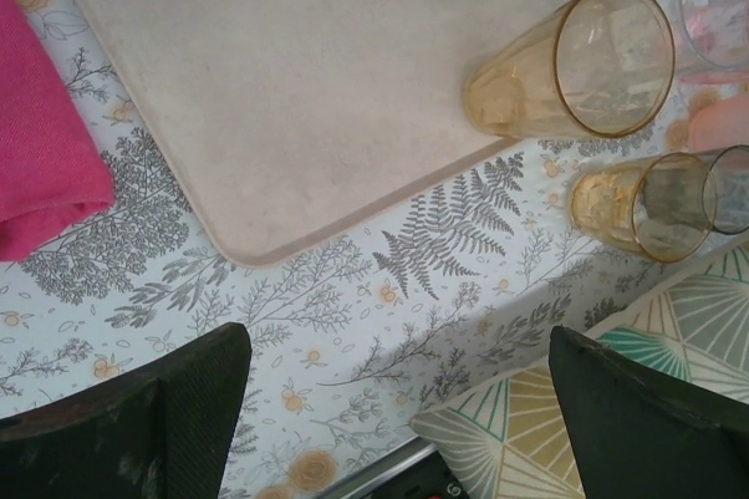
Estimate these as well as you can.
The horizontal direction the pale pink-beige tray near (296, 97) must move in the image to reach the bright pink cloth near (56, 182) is left.
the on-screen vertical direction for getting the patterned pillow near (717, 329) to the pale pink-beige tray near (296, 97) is up
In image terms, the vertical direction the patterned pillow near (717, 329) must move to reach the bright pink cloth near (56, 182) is up.
